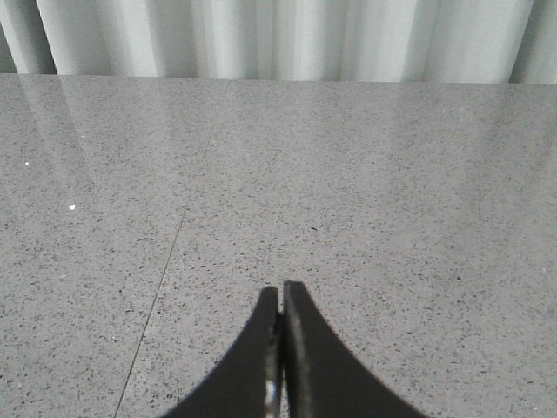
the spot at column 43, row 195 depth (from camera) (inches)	17.1
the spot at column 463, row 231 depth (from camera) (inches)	15.4
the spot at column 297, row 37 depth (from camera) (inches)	25.4
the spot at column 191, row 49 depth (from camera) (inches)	27.3
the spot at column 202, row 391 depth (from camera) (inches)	2.7
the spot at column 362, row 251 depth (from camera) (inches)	14.6
